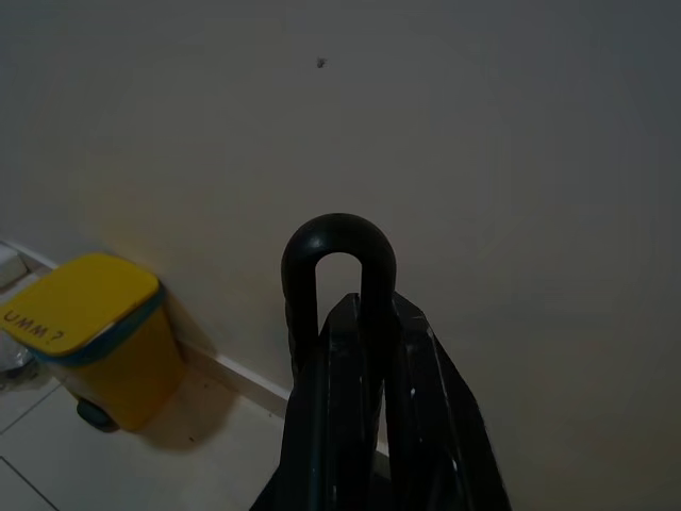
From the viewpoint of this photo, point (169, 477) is 800 millimeters away.
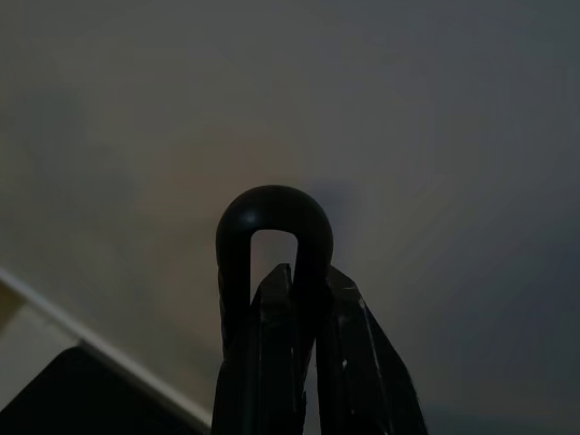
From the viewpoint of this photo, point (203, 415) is 651 millimeters away.
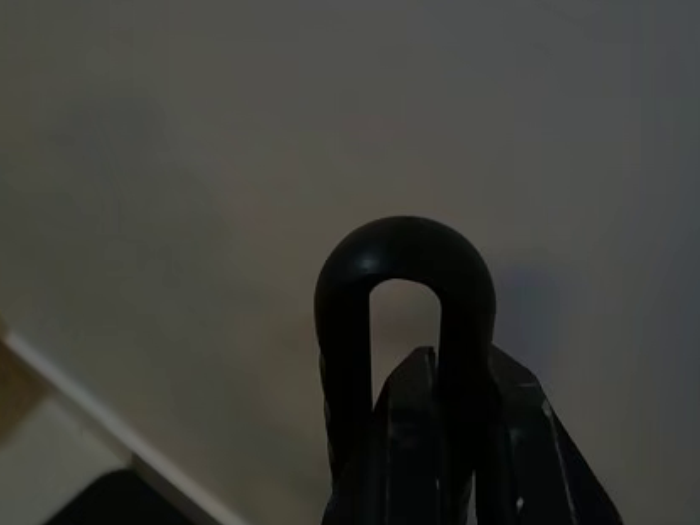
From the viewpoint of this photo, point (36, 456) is 891 millimeters away.
